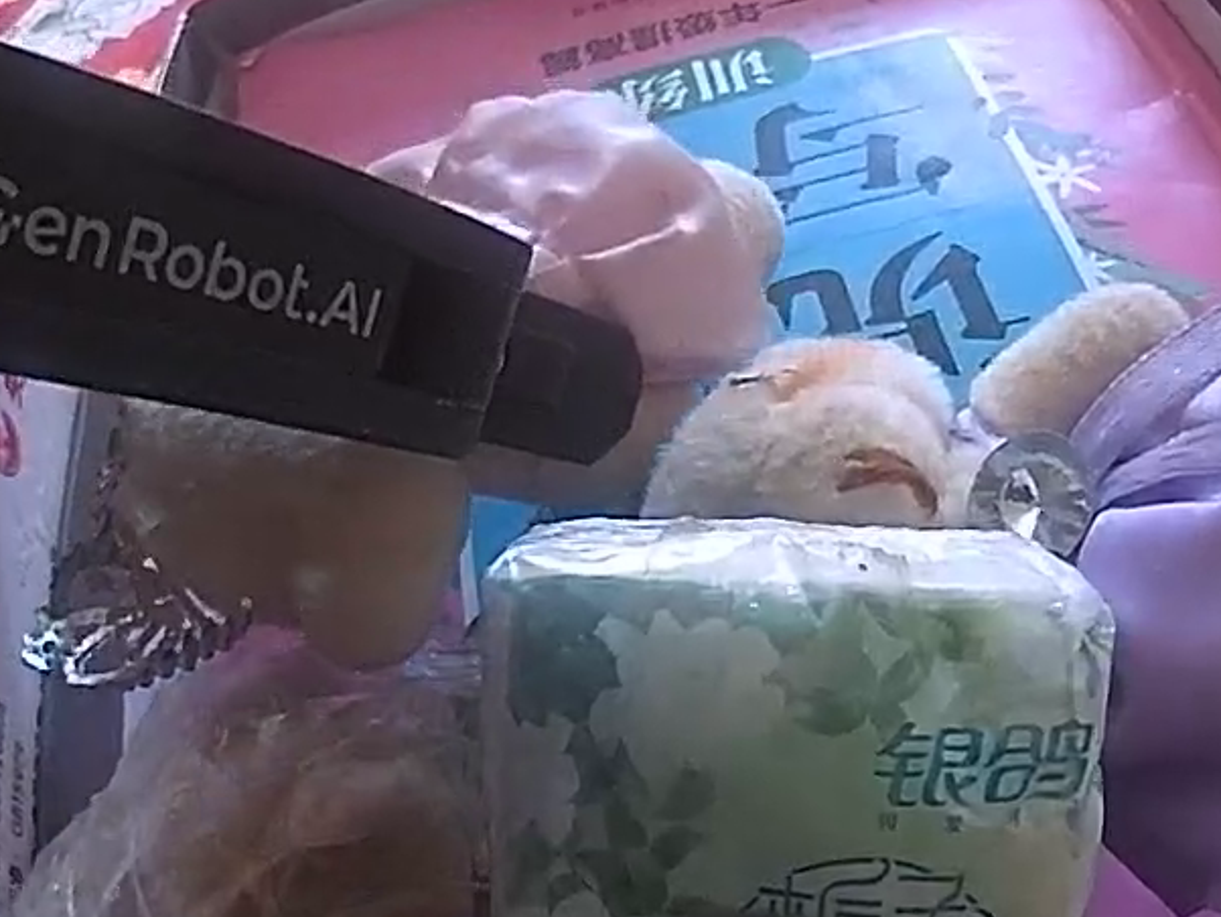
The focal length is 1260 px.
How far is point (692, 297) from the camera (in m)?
0.16
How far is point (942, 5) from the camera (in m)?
0.25
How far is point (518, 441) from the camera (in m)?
0.15
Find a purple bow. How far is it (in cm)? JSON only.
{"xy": [1217, 453], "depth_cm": 12.1}
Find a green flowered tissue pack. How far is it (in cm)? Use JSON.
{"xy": [789, 773], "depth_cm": 9.9}
